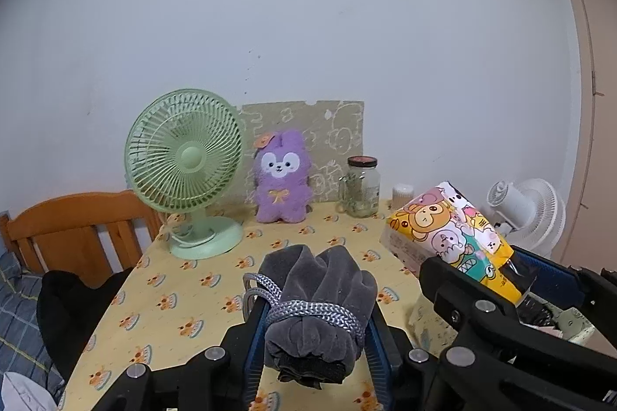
From this photo, how wide is the purple plush toy (millimetres)? No need to be exact. -> 124 mm
Could you estimate how far the grey drawstring pouch is from the camera (millimetres)? No need to be exact. -> 91 mm
what's the real distance the green desk fan seen at (183, 149) to the purple plush toy seen at (283, 163)
(in millimetres) No need to be exact. -> 274 mm
Pick the farther one: the green desk fan or the purple plush toy. -> The purple plush toy
